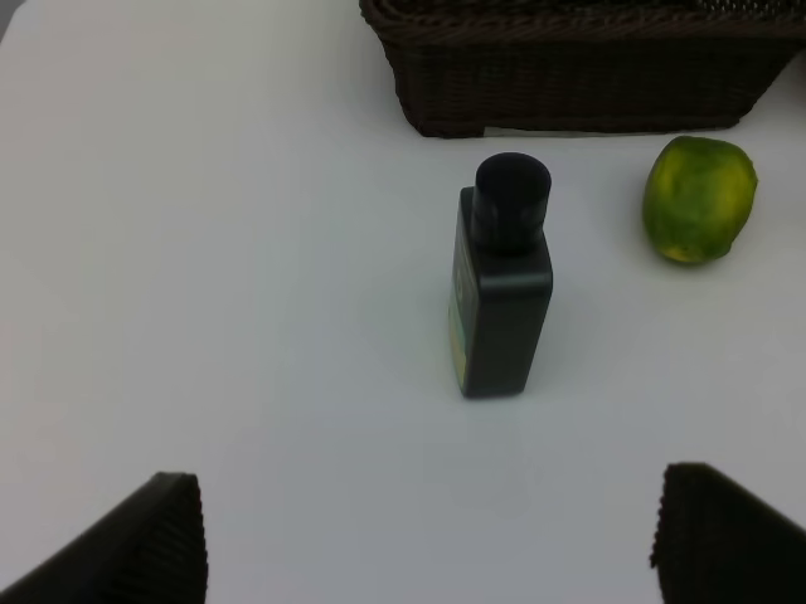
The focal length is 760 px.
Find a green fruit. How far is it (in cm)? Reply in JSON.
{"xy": [700, 185], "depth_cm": 43.5}
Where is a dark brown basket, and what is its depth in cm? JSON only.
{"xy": [656, 66], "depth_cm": 47.5}
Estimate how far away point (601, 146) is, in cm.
53.1
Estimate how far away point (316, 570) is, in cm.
35.7
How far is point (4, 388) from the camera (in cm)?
41.1
